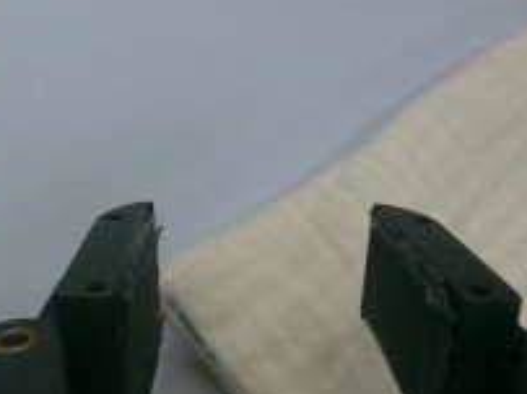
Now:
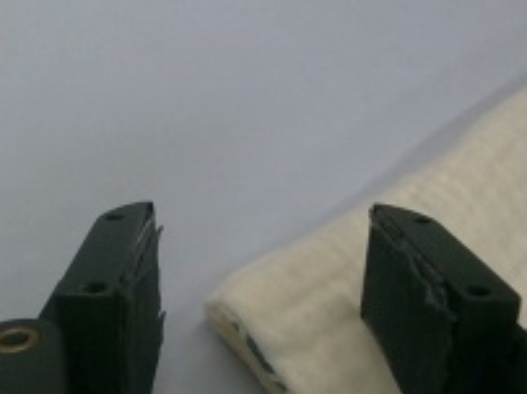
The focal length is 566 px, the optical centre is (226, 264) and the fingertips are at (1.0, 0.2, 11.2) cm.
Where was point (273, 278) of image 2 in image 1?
[206, 260]
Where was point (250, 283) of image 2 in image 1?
[189, 267]
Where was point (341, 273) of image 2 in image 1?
[269, 252]
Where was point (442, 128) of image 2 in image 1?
[375, 117]
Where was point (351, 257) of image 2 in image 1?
[279, 239]
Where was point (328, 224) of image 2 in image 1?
[263, 209]
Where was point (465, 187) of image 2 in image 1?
[386, 170]
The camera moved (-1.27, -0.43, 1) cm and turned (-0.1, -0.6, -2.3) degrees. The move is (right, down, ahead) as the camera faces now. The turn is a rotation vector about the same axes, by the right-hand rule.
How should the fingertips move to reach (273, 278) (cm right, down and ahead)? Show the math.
Match in image 1: (206, 260)
Lens distortion: small
With the camera's turn undone = (206, 260) rotated by (0.1, 0.6, 2.3) degrees = (212, 258)
Shift in x = 212 - 273 = -61 px
Pixels from centre = 212 - 226 = -14 px
Depth = (focal length * move right - pixels from centre * move ahead) / shift = (566 * (-1.27) - (-14) * 1) / (-61) = (-718.82 - (-14)) / (-61) = -704.82 / (-61) = 11.6 cm
Right of the camera = (x - centre x) * depth / focal length = (273 - 226) * 11.6 / 566 = 1.0 cm
Down from the camera = (y - centre y) * depth / focal length = (278 - 264) * 11.6 / 566 = 0.3 cm
Offset = (right, down, depth) - fingertips = (1.0, 0.3, 11.6) - (1.0, 0.2, 11.2) = (0.0, 0.1, 0.4) cm
Between the fingers? yes
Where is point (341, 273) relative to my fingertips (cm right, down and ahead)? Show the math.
Match in image 1: (269, 252)
Lens distortion: small
With the camera's turn undone = (269, 252) rotated by (0.1, 0.6, 2.3) degrees = (275, 253)
Shift in x = 275 - 341 = -66 px
Pixels from centre = 275 - 226 = 49 px
Depth = (focal length * move right - pixels from centre * move ahead) / shift = (566 * (-1.27) - 49 * 1) / (-66) = (-718.82 - 49) / (-66) = -767.82 / (-66) = 11.6 cm
Right of the camera = (x - centre x) * depth / focal length = (341 - 226) * 11.6 / 566 = 2.4 cm
Down from the camera = (y - centre y) * depth / focal length = (273 - 264) * 11.6 / 566 = 0.2 cm
Offset = (right, down, depth) - fingertips = (2.4, 0.2, 11.6) - (1.0, 0.2, 11.2) = (1.4, 0.0, 0.4) cm
Between the fingers? yes
